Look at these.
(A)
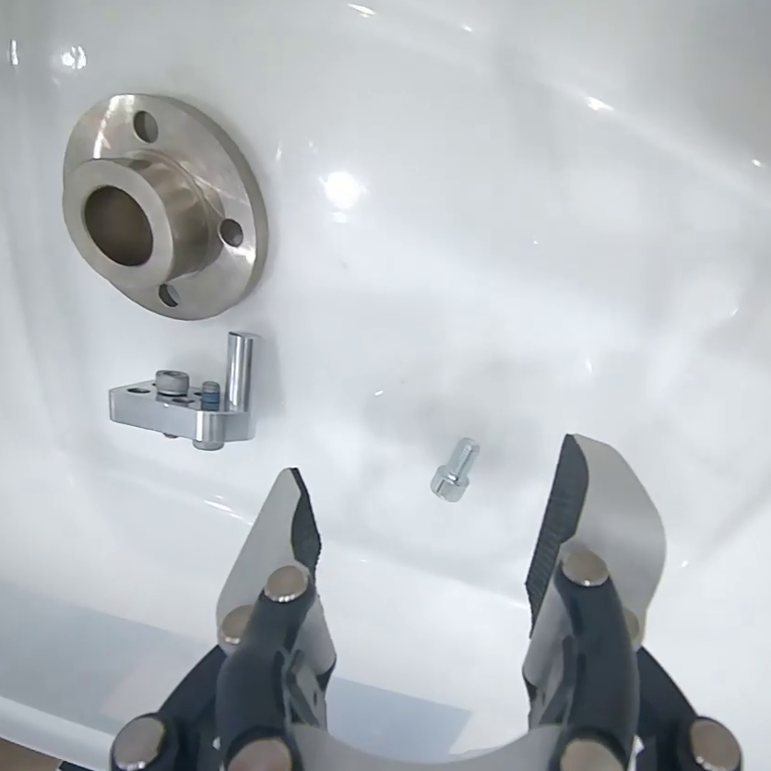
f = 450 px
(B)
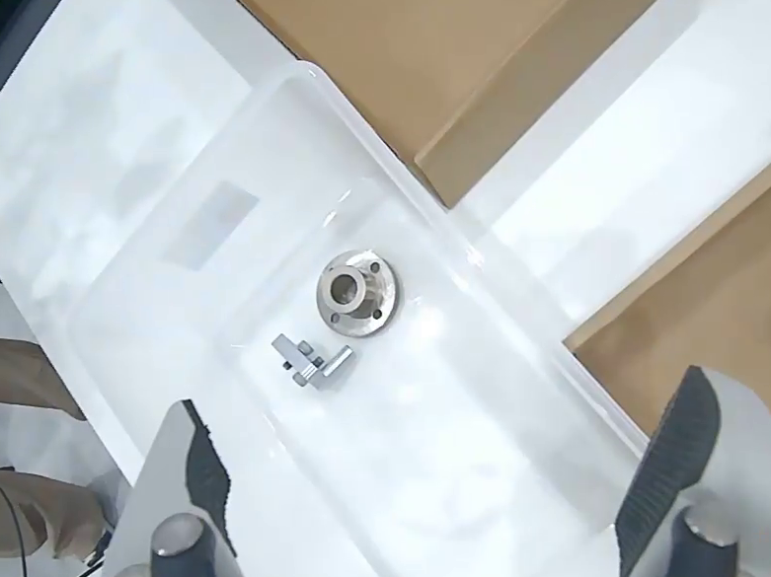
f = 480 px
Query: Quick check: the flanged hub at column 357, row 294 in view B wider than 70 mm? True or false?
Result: False
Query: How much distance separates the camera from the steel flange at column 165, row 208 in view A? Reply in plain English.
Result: Somewhere near 107 mm.
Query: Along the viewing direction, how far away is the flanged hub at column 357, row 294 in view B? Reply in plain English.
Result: Roughly 292 mm.
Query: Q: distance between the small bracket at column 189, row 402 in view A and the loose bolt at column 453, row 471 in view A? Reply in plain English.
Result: 95 mm
